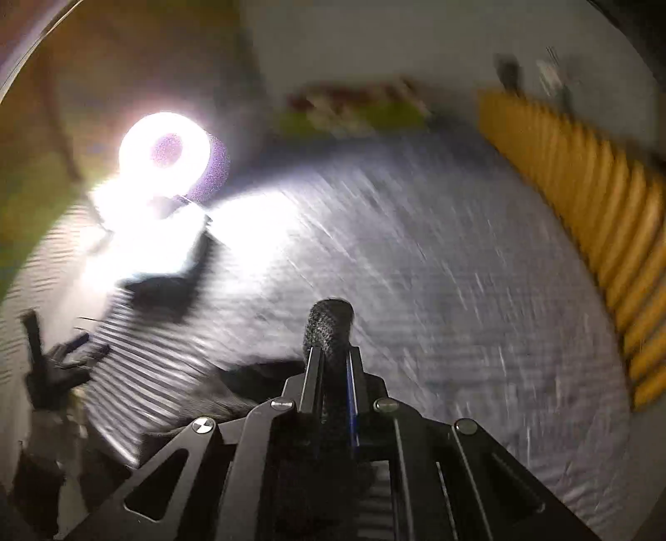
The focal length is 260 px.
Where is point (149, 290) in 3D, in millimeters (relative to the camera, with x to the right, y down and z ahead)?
(-469, 12, 531)

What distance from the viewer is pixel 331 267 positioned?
48.6cm

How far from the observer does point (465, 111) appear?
1.331m

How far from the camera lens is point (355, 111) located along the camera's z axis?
3.847ft

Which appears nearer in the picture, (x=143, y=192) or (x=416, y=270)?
(x=416, y=270)

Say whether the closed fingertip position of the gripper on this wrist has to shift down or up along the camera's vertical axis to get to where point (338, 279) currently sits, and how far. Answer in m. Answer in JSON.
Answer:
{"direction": "up", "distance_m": 0.048}

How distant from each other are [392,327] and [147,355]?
512 millimetres

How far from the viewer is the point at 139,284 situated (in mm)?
508

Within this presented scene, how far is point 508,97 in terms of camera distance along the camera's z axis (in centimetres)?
62.6

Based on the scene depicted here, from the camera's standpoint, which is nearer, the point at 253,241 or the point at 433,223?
the point at 433,223

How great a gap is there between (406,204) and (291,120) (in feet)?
3.728

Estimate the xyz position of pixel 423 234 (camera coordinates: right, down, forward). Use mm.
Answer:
(180, -104, 492)

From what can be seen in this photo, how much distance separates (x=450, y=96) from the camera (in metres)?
1.288

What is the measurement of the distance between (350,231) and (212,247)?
39.5 cm

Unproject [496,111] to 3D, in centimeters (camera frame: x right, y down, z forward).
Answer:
(70.9, -76.2, 76.4)

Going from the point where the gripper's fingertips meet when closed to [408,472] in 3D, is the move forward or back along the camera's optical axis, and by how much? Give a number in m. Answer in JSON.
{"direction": "back", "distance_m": 0.080}

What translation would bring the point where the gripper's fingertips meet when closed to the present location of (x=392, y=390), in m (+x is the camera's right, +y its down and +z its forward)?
(0.074, 0.098, 0.178)

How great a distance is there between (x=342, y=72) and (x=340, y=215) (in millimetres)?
1495

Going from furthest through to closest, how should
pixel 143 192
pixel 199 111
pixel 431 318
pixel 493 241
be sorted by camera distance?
pixel 199 111 > pixel 143 192 > pixel 493 241 > pixel 431 318

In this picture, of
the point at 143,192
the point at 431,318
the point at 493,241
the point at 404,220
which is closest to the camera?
the point at 431,318

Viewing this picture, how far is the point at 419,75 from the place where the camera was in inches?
48.52

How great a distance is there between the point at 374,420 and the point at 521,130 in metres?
1.025

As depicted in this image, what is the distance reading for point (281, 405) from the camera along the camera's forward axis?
7.6cm

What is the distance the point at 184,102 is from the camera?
85.1cm

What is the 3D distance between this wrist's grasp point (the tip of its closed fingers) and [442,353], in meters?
0.248

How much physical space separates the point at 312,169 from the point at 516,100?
84.4cm
